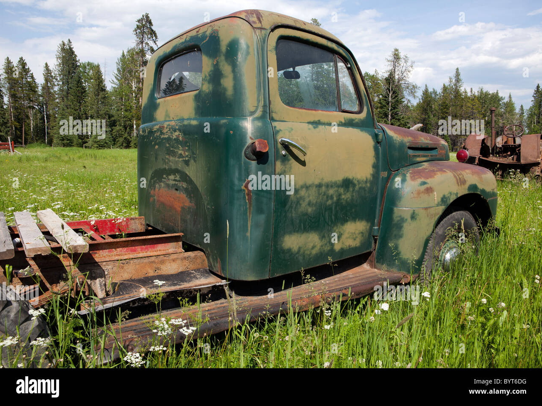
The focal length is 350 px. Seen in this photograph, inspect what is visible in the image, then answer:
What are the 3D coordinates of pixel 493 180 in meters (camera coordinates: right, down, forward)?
(2.27, -0.23, 3.55)

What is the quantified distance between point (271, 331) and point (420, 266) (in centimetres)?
141

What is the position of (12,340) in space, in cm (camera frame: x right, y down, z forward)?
(-104, 55, 140)

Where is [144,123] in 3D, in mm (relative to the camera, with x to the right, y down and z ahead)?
(-1096, -689, 3003)

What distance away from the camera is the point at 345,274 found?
2.70 metres

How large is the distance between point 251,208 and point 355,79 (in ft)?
4.92

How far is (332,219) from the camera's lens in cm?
245

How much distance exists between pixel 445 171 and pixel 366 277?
1.23 m

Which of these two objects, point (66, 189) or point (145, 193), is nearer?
point (145, 193)

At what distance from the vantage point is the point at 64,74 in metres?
55.1

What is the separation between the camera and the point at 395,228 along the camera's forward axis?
2765 millimetres

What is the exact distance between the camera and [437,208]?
2.87 m

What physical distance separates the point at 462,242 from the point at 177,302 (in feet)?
8.33

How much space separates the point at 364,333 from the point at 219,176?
1327 millimetres

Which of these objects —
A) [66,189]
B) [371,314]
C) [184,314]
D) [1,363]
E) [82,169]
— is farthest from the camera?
[82,169]

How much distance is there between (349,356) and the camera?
6.14 feet

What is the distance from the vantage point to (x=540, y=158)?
8.99 meters

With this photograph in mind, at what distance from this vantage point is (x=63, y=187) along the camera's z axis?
7014mm

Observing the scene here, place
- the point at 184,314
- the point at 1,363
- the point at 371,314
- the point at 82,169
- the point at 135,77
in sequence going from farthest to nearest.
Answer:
the point at 135,77 > the point at 82,169 > the point at 371,314 > the point at 184,314 > the point at 1,363

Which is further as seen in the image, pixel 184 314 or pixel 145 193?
pixel 145 193

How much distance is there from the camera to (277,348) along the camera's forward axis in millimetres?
2014

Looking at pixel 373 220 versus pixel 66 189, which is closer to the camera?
pixel 373 220

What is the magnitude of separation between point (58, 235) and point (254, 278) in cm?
115
